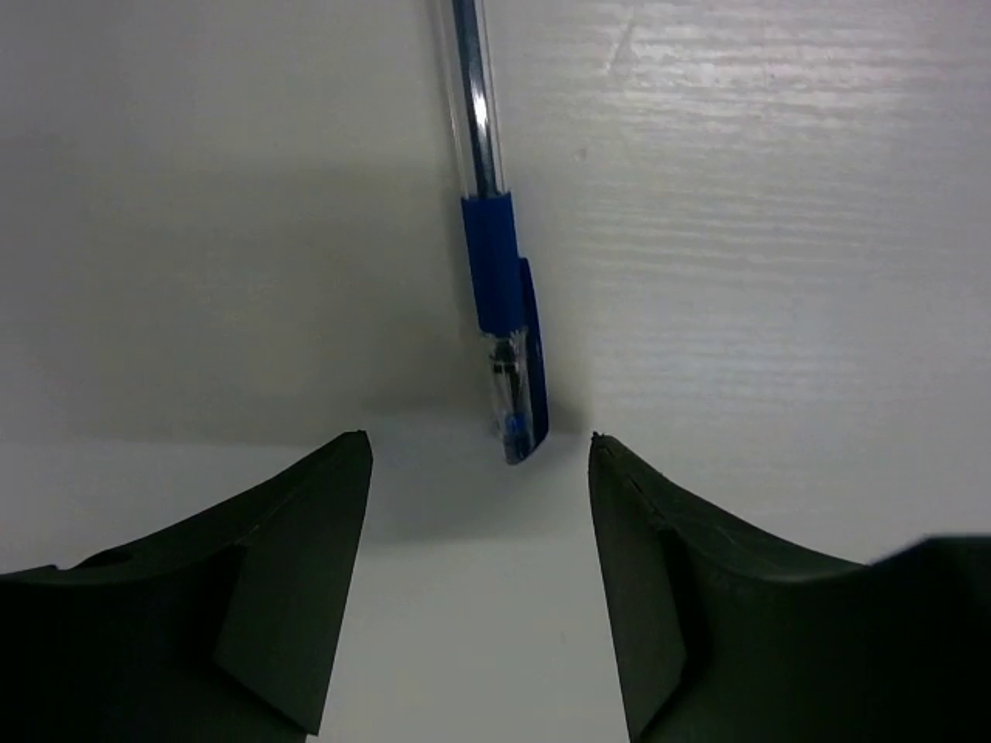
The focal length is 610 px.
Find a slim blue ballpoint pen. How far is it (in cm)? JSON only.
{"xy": [500, 274], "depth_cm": 12.7}
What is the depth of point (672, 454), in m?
0.163
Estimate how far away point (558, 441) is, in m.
0.158
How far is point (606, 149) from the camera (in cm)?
12.4
